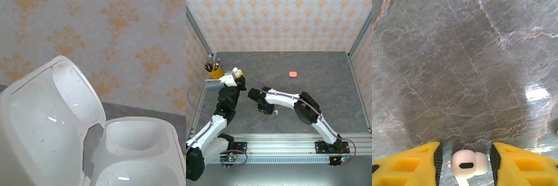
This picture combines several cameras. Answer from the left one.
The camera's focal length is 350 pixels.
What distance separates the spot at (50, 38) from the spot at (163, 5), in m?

~0.183 m

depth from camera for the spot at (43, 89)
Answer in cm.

~7.5 cm

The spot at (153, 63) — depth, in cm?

~57.3 cm

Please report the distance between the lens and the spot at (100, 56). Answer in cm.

~56.6 cm

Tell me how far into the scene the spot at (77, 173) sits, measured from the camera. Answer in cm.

~6.9 cm

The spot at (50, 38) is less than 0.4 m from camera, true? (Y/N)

N

